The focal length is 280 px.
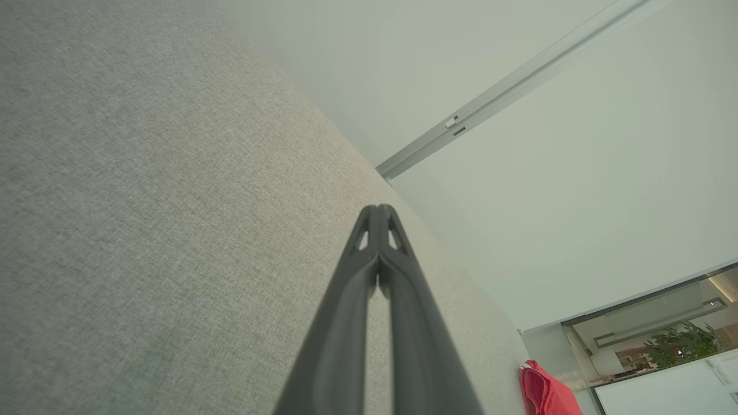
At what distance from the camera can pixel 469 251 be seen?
1002 millimetres

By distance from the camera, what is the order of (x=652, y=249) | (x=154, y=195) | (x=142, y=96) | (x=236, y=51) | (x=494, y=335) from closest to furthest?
(x=154, y=195), (x=142, y=96), (x=236, y=51), (x=494, y=335), (x=652, y=249)

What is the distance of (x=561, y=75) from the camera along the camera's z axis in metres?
0.661

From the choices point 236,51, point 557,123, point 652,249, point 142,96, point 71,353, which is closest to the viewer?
point 71,353

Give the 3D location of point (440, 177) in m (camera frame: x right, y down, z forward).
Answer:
(0.215, -0.062, 0.848)

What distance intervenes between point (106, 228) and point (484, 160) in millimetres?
820

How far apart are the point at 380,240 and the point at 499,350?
1.745 ft

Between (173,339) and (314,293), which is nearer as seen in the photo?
(173,339)

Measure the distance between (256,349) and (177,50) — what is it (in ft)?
0.874

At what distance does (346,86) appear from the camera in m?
0.710

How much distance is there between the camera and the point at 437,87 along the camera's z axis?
693mm

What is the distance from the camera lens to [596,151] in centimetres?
75.9

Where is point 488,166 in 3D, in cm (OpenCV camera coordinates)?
(34.6, -9.2, 81.4)

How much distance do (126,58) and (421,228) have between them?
1.433 ft

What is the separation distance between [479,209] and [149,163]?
2.879 ft

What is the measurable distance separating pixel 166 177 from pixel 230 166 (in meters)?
0.051

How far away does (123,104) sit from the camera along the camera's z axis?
0.608ft

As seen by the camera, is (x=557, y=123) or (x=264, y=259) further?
(x=557, y=123)

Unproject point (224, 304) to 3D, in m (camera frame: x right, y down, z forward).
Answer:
(-0.092, 0.068, 0.176)

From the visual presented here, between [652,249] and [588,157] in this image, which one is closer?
[588,157]

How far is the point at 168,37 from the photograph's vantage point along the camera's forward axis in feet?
0.826

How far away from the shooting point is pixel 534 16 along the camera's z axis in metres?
0.589

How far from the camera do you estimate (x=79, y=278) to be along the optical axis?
0.425 feet
